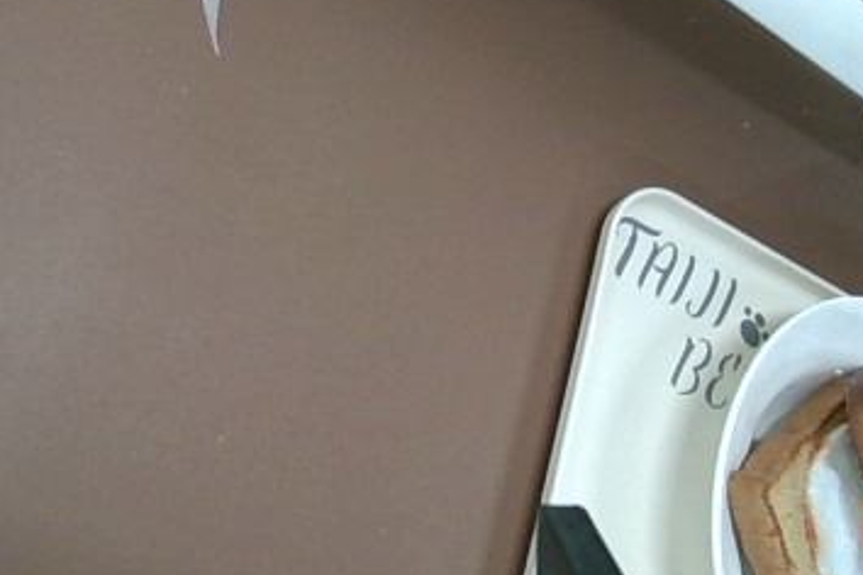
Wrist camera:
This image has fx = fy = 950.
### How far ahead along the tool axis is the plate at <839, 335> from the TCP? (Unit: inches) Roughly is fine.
roughly 11 inches

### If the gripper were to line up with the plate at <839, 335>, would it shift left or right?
right

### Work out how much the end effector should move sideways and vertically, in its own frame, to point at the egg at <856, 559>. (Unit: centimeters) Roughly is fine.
24 centimeters right, 13 centimeters down

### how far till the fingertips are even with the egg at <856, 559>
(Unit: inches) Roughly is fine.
roughly 9 inches

